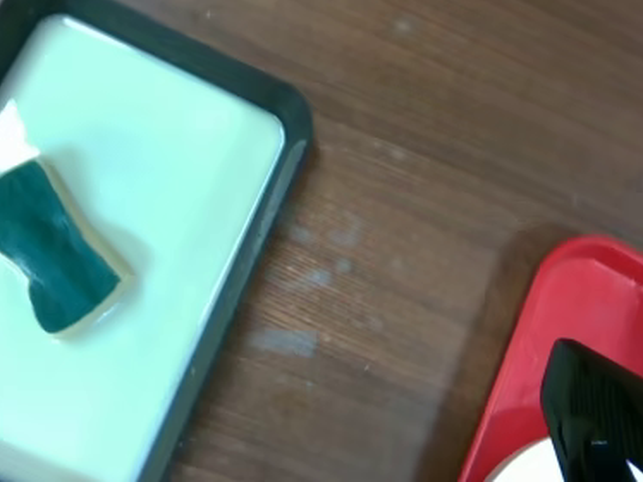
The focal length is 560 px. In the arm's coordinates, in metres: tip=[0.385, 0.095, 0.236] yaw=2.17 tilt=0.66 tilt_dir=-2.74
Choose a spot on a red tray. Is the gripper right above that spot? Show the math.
Red tray: at (606, 300)
Where the gripper would land: (203, 308)
Gap right in the image ~ 0.267 m
Gap up in the image ~ 0.004 m
Image right, in the arm's axes = (cos(yaw), sin(yaw)) = (cos(2.17), sin(2.17)) = (-0.564, 0.826)
Image up, in the arm's axes = (-sin(yaw), cos(yaw)) = (-0.826, -0.564)
Move = gap right * image right + gap up * image up = 0.267 * (-0.564, 0.826) + 0.004 * (-0.826, -0.564) = (-0.154, 0.218) m
Target = tip + move = (0.385, 0.095) + (-0.154, 0.218) = (0.231, 0.313) m
Distance to move = sqrt((-0.154)**2 + 0.218**2) = 0.267 m
Lined up (within 0.02 m)? 0.267 >= 0.02, so no
